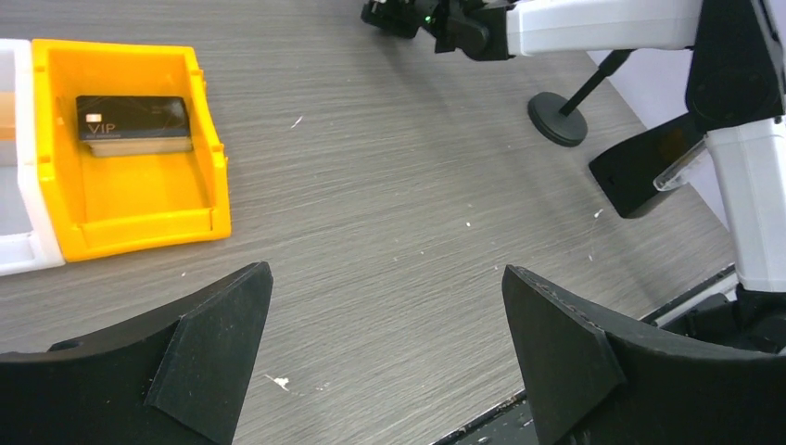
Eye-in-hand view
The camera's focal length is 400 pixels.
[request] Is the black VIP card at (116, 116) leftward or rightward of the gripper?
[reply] left
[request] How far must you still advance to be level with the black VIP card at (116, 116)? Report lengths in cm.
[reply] 23.3 centimeters
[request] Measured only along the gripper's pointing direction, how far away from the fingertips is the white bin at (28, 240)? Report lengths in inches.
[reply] 3.6 inches
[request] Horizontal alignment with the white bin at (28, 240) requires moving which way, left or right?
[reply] left
